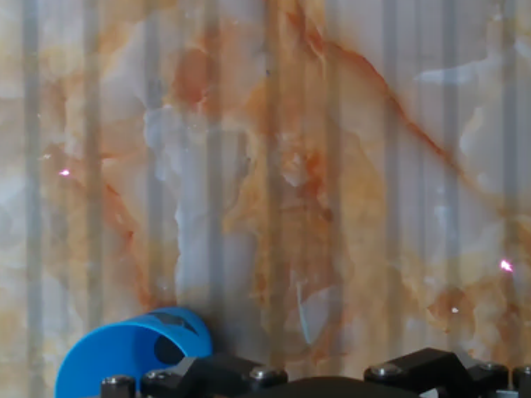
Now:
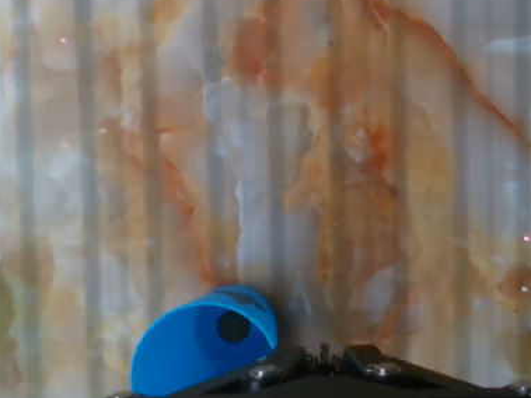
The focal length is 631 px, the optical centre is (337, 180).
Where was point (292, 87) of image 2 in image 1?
[231, 114]
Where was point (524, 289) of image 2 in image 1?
[455, 310]
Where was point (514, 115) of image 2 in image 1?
[443, 142]
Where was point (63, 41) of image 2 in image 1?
[11, 70]
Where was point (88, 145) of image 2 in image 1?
[33, 169]
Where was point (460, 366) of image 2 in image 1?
hidden
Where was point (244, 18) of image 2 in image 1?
[185, 49]
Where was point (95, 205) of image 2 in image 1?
[39, 228]
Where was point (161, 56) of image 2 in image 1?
[105, 85]
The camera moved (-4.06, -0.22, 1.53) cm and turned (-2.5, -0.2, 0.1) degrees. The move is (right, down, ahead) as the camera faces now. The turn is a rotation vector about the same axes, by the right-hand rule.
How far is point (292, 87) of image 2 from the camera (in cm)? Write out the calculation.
Match in image 1: (231, 114)
Lens distortion: small
Corrected for the turn = (231, 114) rotated by (2.5, 0.2, -0.1) degrees = (233, 86)
Disparity in x = 233 − 292 = -59 px
Pixels from centre = 233 − 337 = -104 px
Depth = (focal length × move right − pixels from centre × move ahead) / disparity = (631 × (-4.06) − (-104) × 1.53) / (-59) = (-2561.86 − (-159.12)) / (-59) = -2402.74 / (-59) = 40.7 cm
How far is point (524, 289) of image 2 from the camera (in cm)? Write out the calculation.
Match in image 1: (455, 310)
Lens distortion: small
Corrected for the turn = (455, 310) rotated by (2.5, 0.2, -0.1) degrees = (457, 281)
Disparity in x = 457 − 524 = -67 px
Pixels from centre = 457 − 337 = 120 px
Depth = (focal length × move right − pixels from centre × move ahead) / disparity = (631 × (-4.06) − 120 × 1.53) / (-67) = (-2561.86 − 183.6) / (-67) = -2745.46 / (-67) = 41.0 cm
